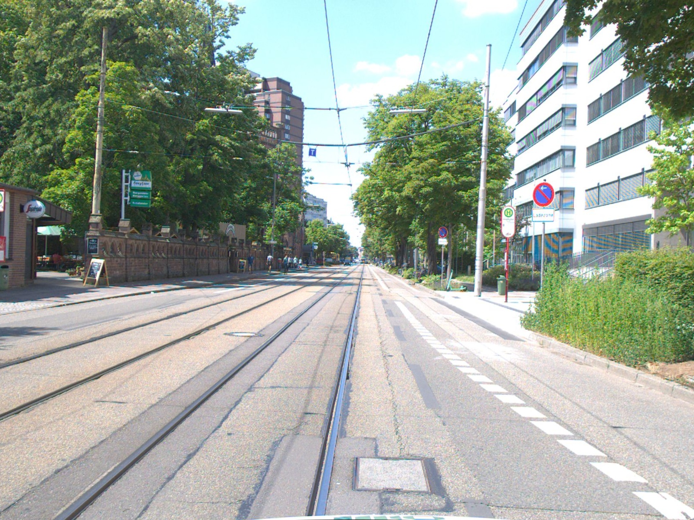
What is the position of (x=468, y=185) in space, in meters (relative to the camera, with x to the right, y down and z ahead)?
(6.87, -4.03, 39.52)

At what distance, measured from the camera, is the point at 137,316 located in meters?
17.6

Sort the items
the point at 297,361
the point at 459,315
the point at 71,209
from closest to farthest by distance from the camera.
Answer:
the point at 297,361, the point at 459,315, the point at 71,209

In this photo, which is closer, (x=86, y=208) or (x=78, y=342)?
(x=78, y=342)

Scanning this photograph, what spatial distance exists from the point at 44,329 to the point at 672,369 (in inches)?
446

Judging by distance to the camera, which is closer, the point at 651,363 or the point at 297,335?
the point at 651,363

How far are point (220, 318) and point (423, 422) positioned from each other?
11.4 metres

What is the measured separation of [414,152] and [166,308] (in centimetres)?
2555

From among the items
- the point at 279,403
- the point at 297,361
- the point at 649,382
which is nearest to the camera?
the point at 279,403

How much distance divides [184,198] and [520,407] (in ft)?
144

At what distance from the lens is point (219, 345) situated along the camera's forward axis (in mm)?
12167

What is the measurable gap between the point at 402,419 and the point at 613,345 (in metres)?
6.24

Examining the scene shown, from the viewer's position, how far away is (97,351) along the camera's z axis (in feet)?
36.4

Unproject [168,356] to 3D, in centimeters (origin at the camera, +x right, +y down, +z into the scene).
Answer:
(-270, 140, 1066)

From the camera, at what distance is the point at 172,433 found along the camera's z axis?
20.4 feet

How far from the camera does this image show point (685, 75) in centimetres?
1216

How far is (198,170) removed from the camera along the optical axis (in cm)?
5340

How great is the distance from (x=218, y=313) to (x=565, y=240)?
41.1 m

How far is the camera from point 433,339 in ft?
46.6

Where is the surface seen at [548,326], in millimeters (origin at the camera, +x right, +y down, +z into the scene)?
(4304, 1349, 14923)

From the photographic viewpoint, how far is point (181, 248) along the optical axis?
142 ft

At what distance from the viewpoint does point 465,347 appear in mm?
13133

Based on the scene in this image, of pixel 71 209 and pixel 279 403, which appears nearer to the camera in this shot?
pixel 279 403
